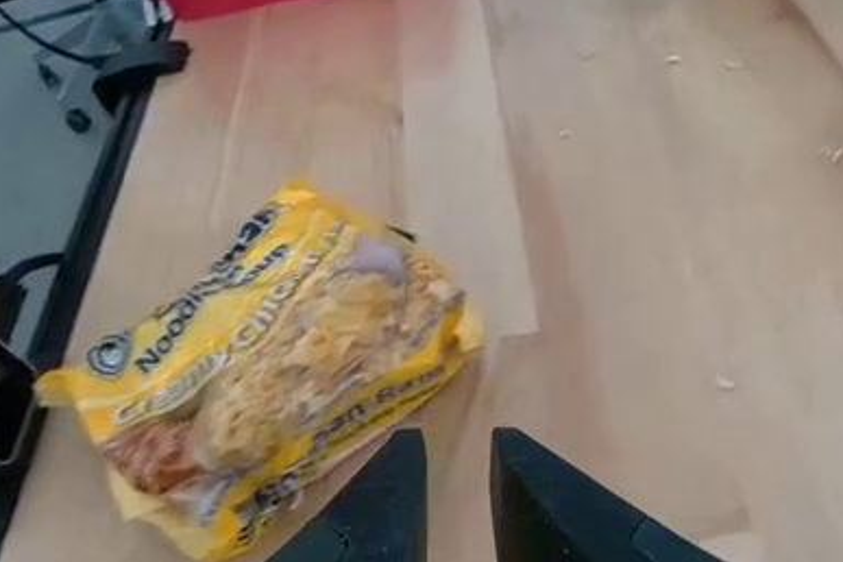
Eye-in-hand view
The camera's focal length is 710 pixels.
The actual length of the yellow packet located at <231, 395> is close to one hundred twenty-three millimetres.
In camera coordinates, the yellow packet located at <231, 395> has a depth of two hundred twelve millimetres.
